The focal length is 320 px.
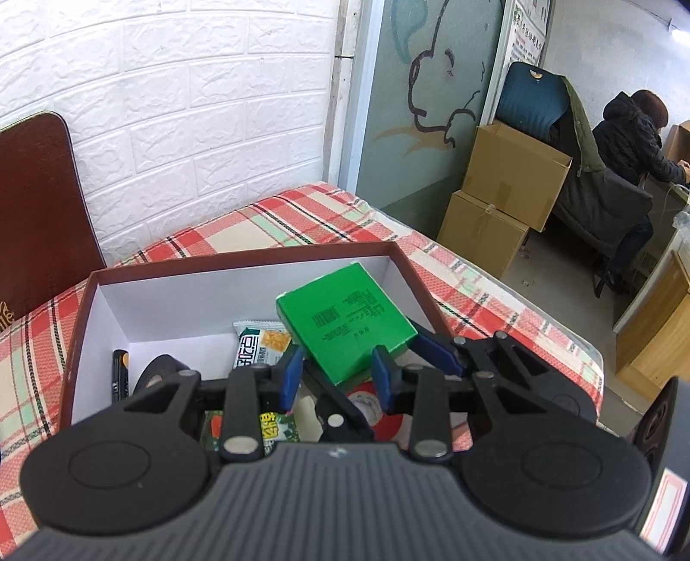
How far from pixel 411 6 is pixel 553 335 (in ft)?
2.332

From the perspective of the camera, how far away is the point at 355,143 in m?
0.628

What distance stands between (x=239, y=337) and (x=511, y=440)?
0.277 meters

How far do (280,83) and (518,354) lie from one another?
510mm

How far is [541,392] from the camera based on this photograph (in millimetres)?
128

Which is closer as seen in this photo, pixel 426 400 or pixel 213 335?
pixel 426 400

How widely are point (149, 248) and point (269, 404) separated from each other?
1.250 feet

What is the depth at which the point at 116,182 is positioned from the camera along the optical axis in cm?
34.4

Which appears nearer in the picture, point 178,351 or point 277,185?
point 178,351

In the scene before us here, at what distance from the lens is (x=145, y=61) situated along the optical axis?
0.281 m

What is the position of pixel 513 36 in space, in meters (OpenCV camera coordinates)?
(0.737, -0.993, 0.892)

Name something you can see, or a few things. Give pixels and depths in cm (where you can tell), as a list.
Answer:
- flat green box (345, 328): 16.5 cm
- battery (121, 376): 22.3 cm
- maroon lid (39, 207)
- red plaid cloth (302, 216): 47.7 cm
- black tape roll (160, 371)
- snack packet (259, 345): 28.0 cm

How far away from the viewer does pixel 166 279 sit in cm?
24.3

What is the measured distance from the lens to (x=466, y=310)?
1.215 feet

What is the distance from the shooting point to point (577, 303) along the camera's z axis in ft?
3.740

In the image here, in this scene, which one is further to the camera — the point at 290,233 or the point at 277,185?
the point at 277,185

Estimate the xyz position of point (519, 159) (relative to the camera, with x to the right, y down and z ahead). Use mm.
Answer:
(627, -403, 911)

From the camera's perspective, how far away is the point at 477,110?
1076 mm
